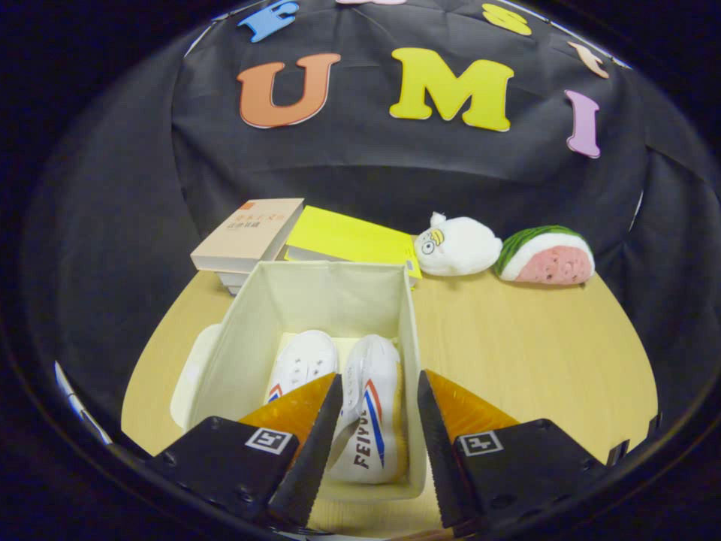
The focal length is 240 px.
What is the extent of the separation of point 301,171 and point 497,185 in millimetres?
580

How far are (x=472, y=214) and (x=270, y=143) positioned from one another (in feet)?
2.165

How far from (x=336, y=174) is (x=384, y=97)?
29.4 cm

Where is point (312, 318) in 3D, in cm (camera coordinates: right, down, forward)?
(-7.1, 8.0, 34.0)

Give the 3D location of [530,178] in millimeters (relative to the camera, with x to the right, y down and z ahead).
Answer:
(508, -333, 551)

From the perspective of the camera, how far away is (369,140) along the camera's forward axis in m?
0.561

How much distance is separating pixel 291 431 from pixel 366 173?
67.6cm

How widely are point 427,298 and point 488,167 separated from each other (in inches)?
18.95

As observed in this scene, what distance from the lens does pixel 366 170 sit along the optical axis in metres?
0.623

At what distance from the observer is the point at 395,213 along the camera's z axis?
69.9 centimetres

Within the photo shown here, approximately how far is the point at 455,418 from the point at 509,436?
3.1 centimetres

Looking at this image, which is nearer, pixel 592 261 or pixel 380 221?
pixel 592 261

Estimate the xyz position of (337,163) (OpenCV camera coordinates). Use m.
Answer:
(-0.071, -0.343, 0.614)

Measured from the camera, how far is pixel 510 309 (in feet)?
1.340

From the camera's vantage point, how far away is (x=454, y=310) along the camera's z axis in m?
0.415

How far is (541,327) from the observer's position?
1.184 ft

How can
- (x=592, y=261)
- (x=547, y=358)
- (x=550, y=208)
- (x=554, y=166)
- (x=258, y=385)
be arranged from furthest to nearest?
(x=550, y=208)
(x=554, y=166)
(x=592, y=261)
(x=547, y=358)
(x=258, y=385)

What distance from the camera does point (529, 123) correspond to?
1.405ft

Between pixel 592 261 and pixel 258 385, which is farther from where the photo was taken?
pixel 592 261

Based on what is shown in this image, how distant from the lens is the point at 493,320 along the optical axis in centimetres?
38.9

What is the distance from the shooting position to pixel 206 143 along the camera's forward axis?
55.1cm

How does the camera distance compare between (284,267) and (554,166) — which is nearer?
(284,267)

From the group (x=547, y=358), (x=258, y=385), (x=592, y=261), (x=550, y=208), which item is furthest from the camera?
(x=550, y=208)
